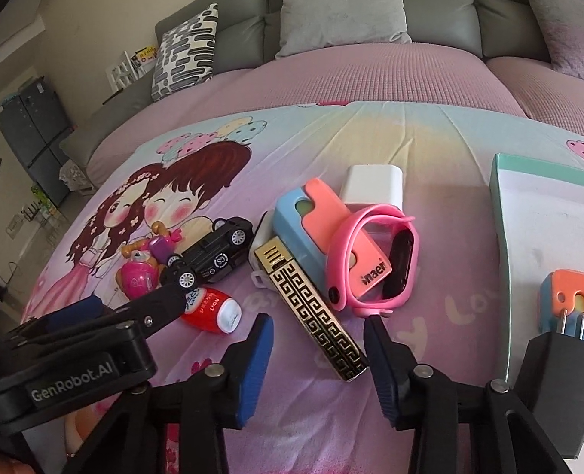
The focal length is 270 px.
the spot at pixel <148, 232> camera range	26.2 cm
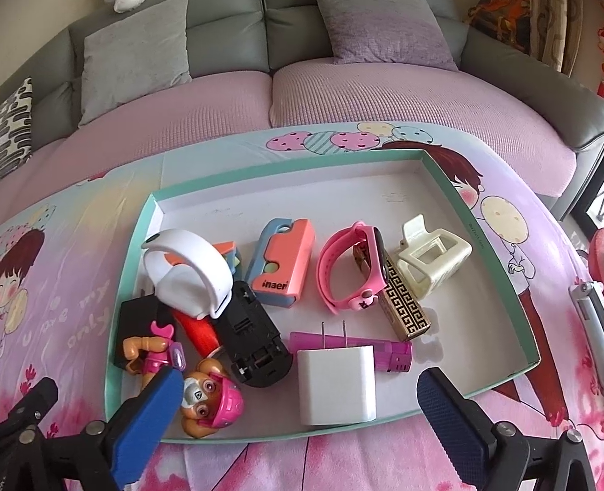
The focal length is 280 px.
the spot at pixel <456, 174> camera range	28.6 cm
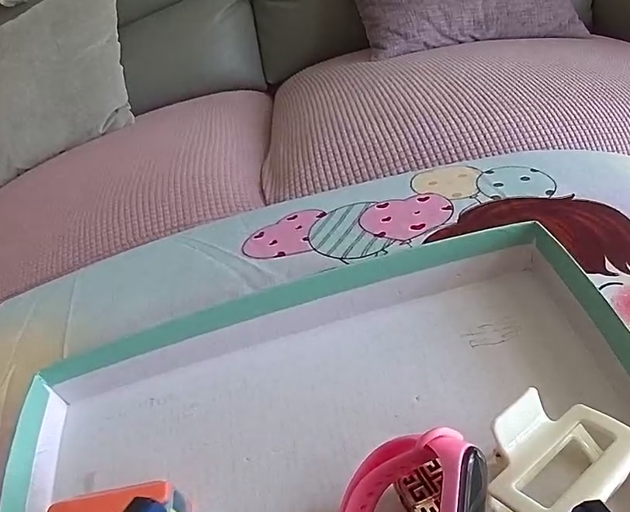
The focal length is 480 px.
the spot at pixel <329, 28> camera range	83.4 cm
